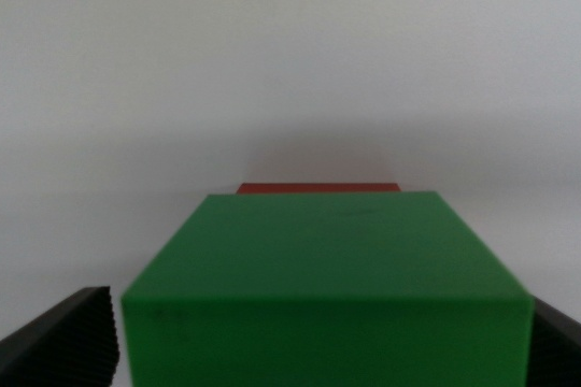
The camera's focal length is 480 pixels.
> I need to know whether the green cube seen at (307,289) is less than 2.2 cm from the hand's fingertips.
No.
